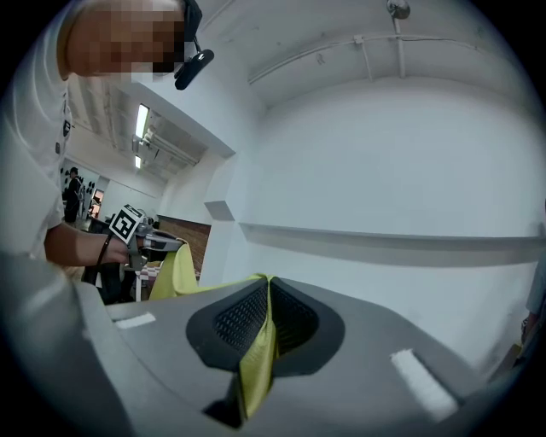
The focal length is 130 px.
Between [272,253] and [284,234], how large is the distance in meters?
0.188

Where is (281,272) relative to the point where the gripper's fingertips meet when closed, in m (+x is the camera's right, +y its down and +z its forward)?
(0.077, 0.372, 0.804)

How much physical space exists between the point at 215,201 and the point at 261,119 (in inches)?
48.32

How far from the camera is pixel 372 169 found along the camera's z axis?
605mm

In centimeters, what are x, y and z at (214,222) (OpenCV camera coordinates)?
(-61.5, 7.0, 129.3)

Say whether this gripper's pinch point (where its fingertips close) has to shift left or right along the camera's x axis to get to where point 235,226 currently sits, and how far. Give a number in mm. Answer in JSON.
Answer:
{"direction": "left", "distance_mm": 315}

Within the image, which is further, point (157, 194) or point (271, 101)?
point (157, 194)

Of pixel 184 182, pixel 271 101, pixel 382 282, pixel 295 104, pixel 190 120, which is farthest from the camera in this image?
pixel 184 182

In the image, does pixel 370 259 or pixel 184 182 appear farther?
pixel 184 182

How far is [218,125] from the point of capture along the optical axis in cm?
99.1

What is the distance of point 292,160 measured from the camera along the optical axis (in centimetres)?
96.5

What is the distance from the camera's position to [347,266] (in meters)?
0.674

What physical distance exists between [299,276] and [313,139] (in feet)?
3.391

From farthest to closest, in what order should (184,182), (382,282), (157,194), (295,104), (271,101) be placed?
(157,194), (184,182), (271,101), (295,104), (382,282)

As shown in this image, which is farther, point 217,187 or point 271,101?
point 271,101

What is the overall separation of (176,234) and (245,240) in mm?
2472

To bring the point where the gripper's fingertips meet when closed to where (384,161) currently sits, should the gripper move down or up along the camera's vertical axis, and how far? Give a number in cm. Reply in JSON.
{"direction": "up", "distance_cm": 36.5}

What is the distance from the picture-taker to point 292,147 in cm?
101.2

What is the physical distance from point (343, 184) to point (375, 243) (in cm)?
39.5

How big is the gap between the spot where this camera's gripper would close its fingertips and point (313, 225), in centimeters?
65.9

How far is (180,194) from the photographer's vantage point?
2.761 metres

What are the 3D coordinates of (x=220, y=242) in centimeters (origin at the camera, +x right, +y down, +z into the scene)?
(-48.4, 25.1, 113.2)

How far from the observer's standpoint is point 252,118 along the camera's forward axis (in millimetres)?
1322

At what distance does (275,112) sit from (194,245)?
2259 mm

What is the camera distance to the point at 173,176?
14.613 ft

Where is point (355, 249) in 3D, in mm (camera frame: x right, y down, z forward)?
(494, 202, 677)

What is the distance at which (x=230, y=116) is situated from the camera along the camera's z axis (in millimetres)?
1081
